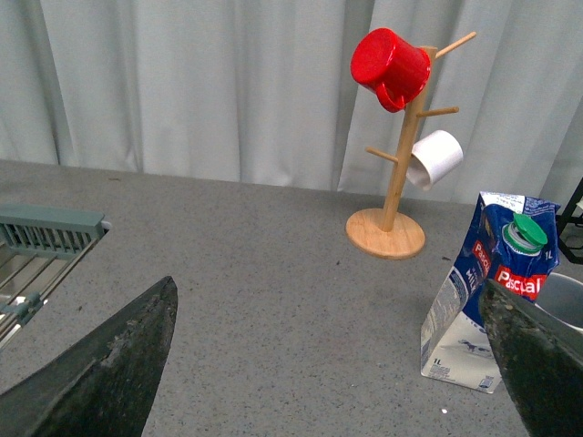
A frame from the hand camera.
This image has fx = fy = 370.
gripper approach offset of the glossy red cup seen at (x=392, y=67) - 0.352 m
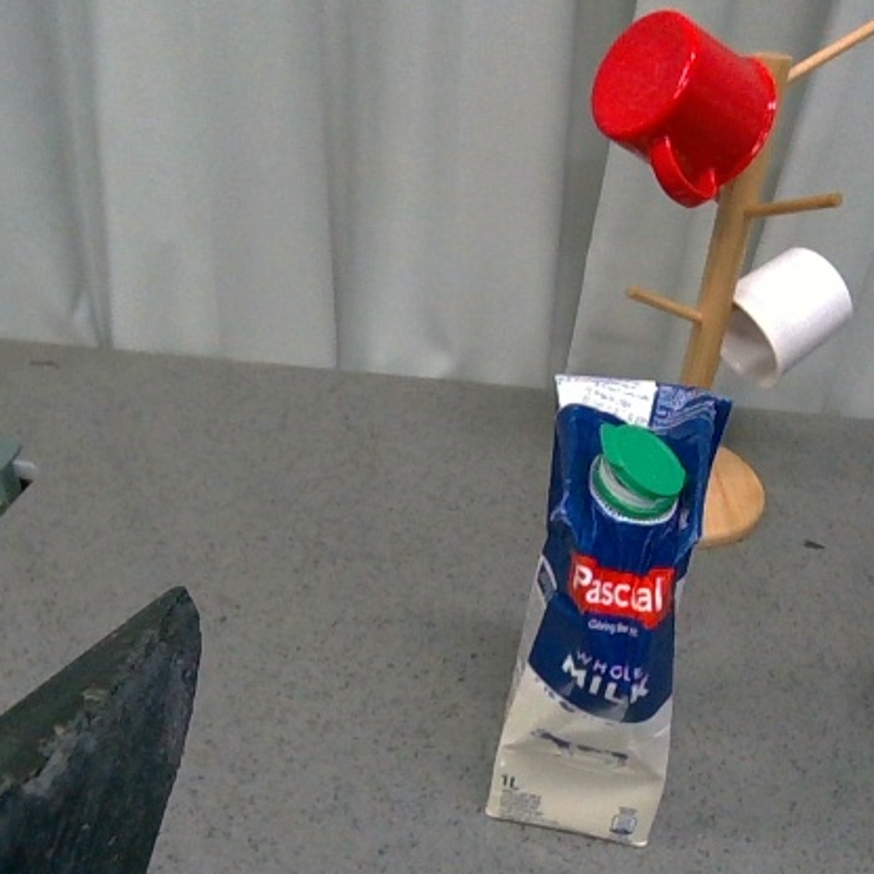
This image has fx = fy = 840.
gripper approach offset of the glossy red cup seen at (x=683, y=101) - 0.349 m
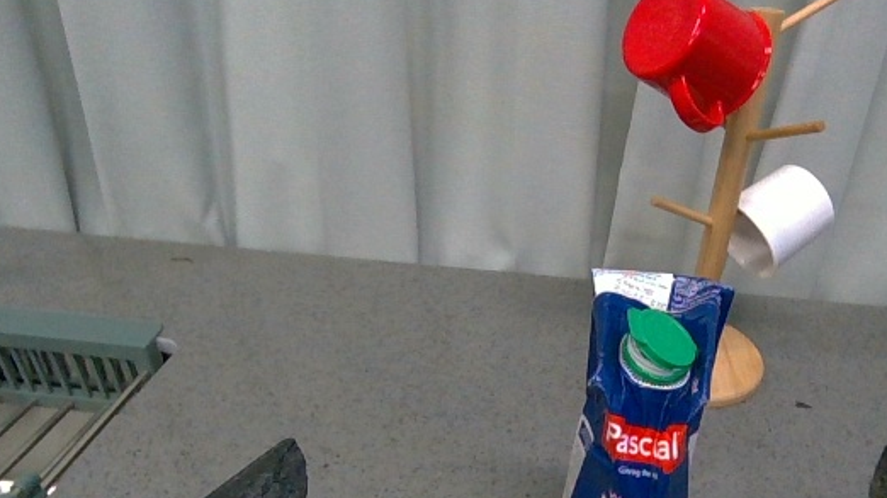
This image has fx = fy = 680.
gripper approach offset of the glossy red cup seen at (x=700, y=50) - 0.351 m
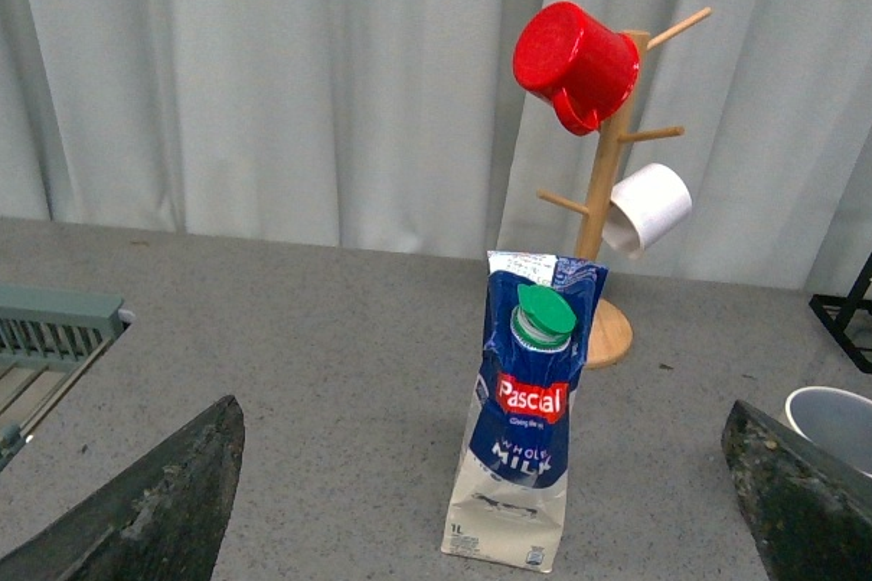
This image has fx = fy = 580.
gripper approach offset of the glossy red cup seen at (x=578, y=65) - 0.352 m
